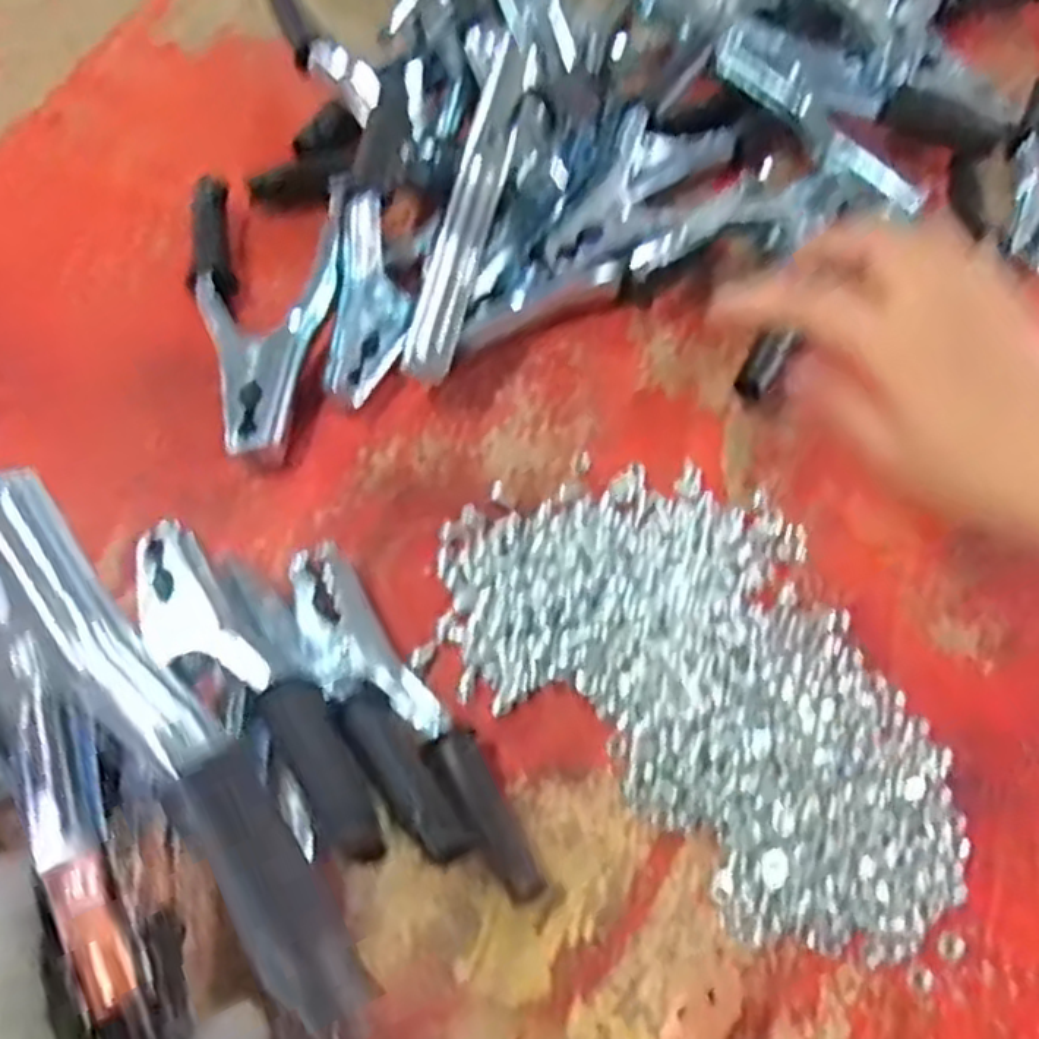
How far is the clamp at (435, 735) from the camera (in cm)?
33.2
